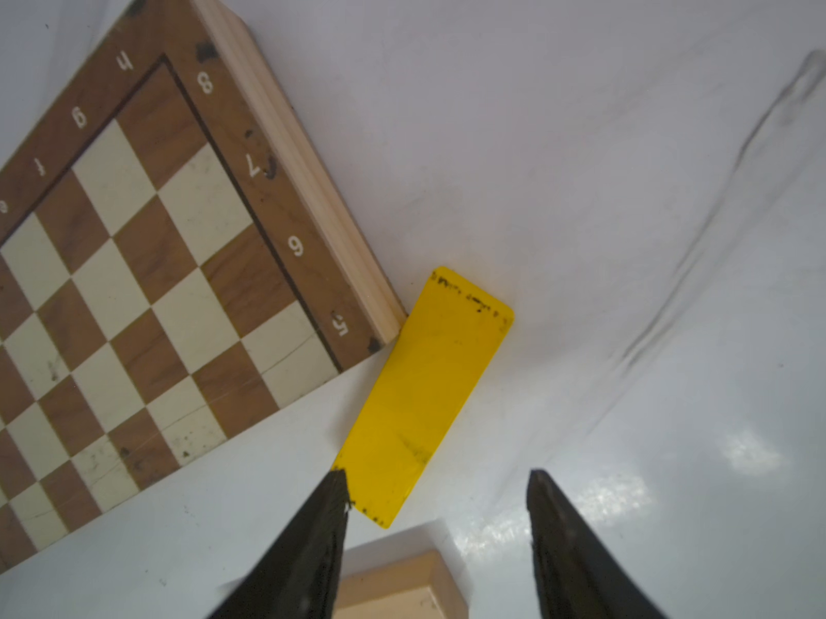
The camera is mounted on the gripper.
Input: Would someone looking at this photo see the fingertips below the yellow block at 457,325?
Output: yes
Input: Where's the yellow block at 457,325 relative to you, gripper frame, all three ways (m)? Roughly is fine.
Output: 0.01 to the right, then 0.03 up, then 0.04 forward
